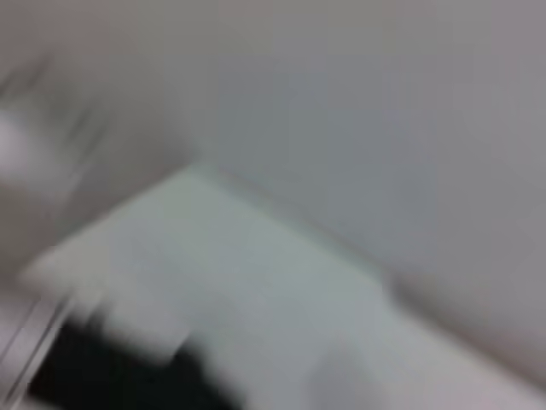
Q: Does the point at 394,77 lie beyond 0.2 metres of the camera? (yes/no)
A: Yes.
